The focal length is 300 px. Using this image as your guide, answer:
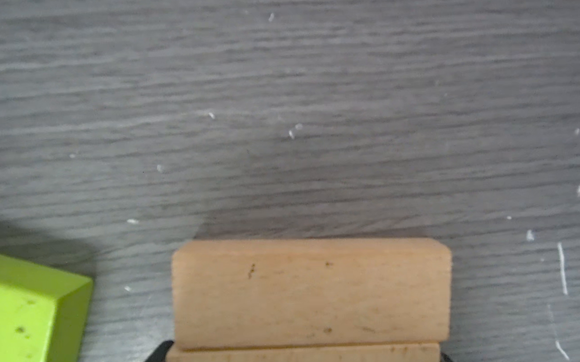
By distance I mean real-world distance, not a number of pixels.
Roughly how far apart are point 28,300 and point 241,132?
0.067 meters

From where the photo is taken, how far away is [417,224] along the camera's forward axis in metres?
0.092

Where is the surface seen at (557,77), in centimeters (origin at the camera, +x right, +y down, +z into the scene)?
(8.4, -3.0, 8.7)

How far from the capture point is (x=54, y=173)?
9.6 centimetres

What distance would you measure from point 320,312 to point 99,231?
0.227 ft

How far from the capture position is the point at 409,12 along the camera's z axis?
8.9 cm

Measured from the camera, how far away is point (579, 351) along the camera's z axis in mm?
91

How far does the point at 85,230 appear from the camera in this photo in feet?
0.318

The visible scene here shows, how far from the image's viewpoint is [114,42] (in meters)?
0.094

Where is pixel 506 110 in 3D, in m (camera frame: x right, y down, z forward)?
(0.068, -0.021, 0.089)

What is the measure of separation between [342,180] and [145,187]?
0.059 metres

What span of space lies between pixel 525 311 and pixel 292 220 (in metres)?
0.082

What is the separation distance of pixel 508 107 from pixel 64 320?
14.1 cm

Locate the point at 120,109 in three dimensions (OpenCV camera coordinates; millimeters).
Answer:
(-48, -19, 95)

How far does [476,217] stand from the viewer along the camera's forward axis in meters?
0.090

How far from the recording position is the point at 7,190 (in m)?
0.097

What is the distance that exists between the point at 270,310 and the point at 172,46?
75 millimetres

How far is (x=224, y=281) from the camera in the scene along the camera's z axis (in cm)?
8.0
